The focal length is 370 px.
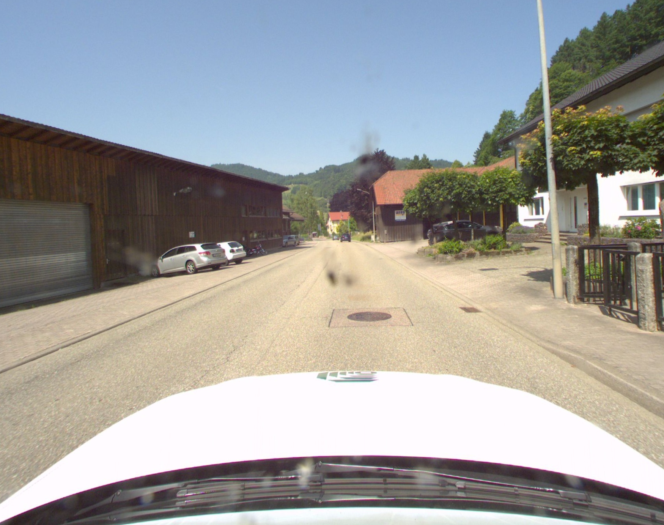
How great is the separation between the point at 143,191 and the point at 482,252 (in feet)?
62.8

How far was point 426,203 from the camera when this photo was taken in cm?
1567

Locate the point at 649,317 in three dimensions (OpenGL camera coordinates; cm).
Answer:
(433, -73, -498)

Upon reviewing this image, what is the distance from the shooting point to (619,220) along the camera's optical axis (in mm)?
15074

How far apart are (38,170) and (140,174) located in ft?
19.6

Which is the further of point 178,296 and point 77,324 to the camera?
point 178,296

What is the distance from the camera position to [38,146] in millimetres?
15836

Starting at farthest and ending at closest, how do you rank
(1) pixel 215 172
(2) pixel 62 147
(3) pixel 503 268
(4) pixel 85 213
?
1. (1) pixel 215 172
2. (4) pixel 85 213
3. (2) pixel 62 147
4. (3) pixel 503 268

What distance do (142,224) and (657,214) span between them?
24.7m

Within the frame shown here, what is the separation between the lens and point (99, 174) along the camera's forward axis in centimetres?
1887

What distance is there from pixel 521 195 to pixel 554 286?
8.82m

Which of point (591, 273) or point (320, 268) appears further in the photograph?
point (320, 268)

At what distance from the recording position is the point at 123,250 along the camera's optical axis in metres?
20.7

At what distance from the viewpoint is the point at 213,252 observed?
60.7 feet

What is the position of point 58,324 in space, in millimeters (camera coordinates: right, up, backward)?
(-5291, -1160, -7421)

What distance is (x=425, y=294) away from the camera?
29.2 ft

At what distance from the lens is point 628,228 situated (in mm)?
13056

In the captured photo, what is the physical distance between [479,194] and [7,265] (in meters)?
19.5

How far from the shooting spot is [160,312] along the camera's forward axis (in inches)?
335

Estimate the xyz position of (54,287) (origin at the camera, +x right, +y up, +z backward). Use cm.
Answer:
(-1253, -108, -1717)

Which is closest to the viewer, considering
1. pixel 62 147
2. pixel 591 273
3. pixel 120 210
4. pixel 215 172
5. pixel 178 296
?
pixel 591 273

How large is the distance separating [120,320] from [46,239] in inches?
496

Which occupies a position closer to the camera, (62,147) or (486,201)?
(486,201)
